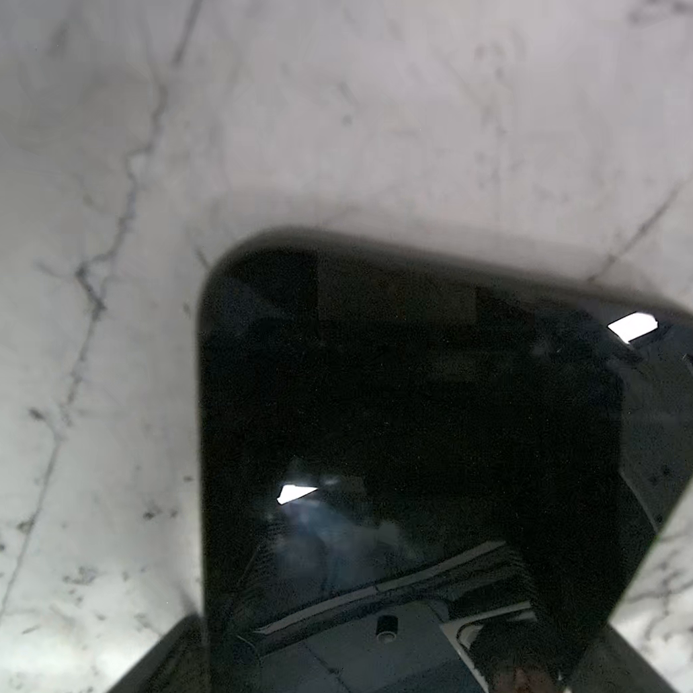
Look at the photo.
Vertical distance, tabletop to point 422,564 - 0cm.
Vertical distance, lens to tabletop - 6cm.
